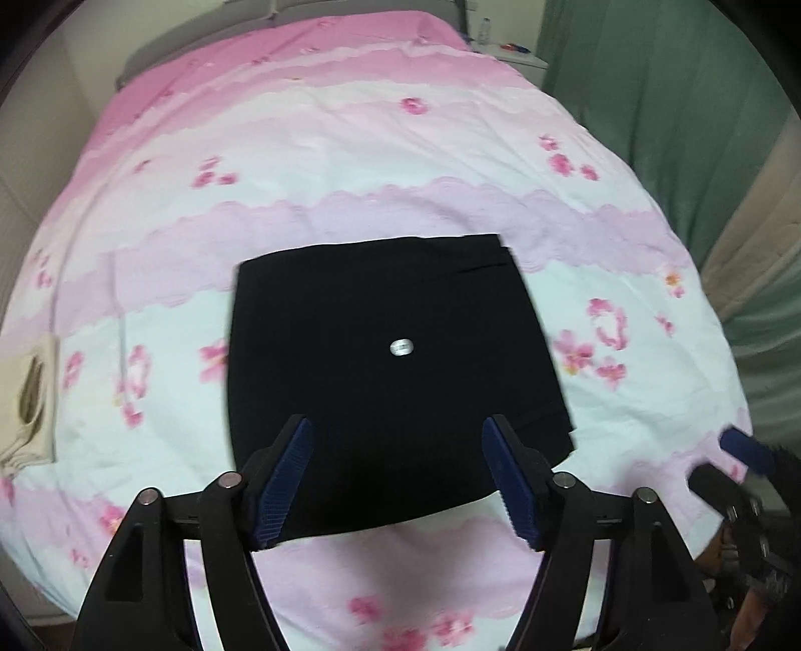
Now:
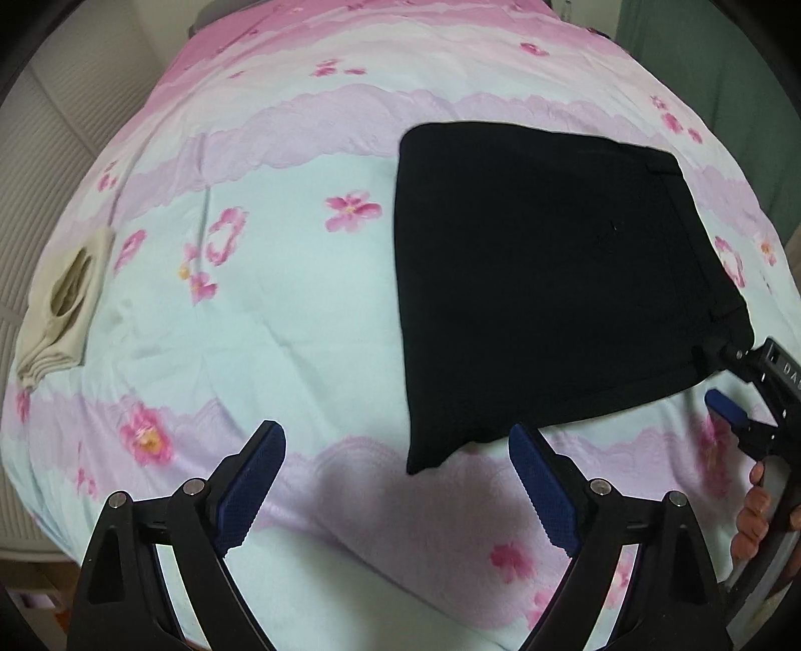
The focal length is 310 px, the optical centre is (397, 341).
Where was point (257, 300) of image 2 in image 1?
[169, 432]
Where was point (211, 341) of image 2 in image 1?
[146, 460]
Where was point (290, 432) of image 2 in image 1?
hidden
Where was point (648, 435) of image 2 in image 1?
[473, 522]
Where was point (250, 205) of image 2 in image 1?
[152, 345]
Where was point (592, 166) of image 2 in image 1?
[426, 276]
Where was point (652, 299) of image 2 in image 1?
[475, 409]
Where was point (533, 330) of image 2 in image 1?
[348, 459]
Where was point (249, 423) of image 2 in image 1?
hidden
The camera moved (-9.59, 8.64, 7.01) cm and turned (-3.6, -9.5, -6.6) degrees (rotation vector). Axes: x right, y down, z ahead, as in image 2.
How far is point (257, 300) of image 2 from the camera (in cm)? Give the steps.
In image 1: (169, 432)
Lens distortion: too large to triangulate
Estimated depth ≈ 22.6 cm
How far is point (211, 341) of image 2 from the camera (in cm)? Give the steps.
In image 1: (146, 460)
Lens distortion: too large to triangulate
Estimated depth ≈ 22.4 cm
